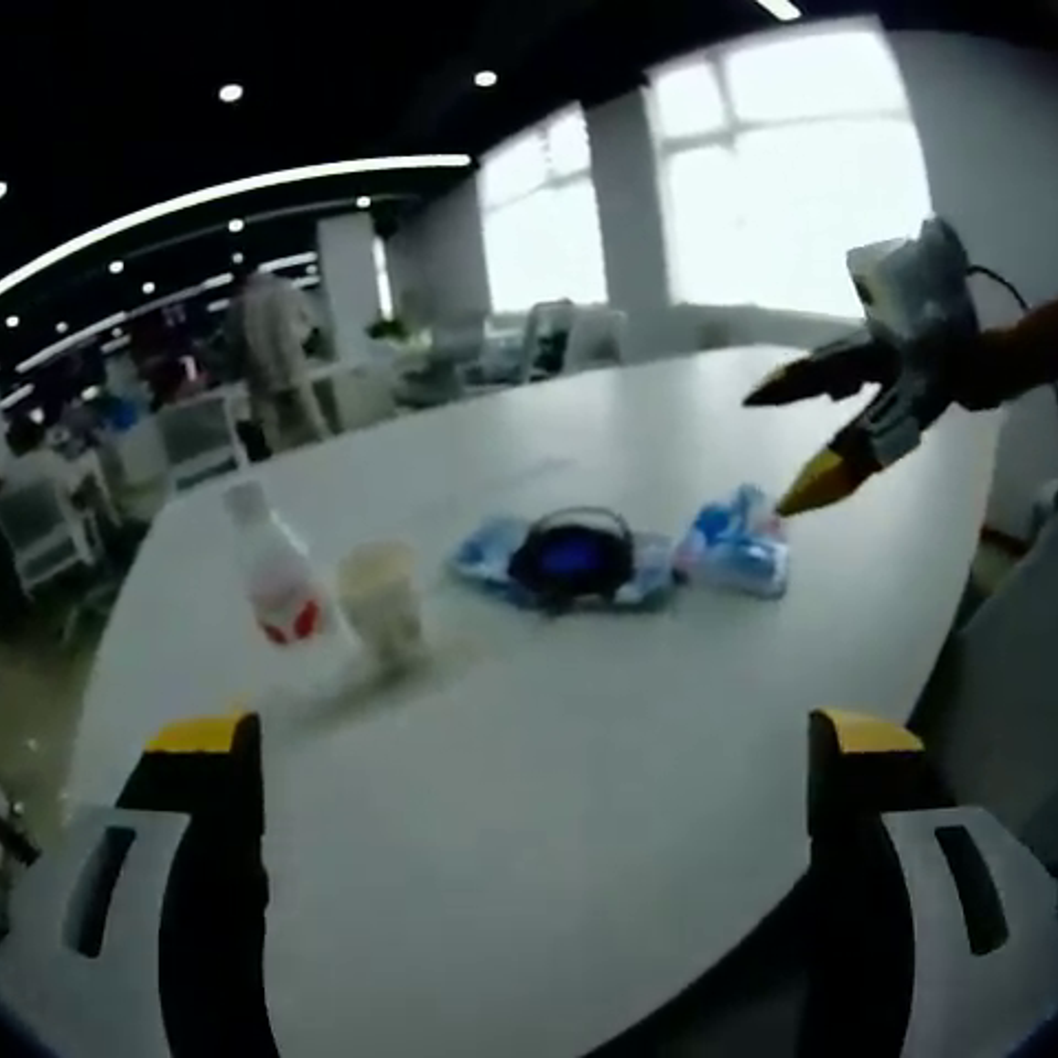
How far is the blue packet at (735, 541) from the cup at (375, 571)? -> Measured point to point, the blue packet at (735, 541) and the cup at (375, 571) are 30.0 cm apart.
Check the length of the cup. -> At its longest, the cup measures roughly 10.0 cm.
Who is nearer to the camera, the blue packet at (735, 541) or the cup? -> From the camera's viewpoint, the closer of the blue packet at (735, 541) and the cup is the cup.
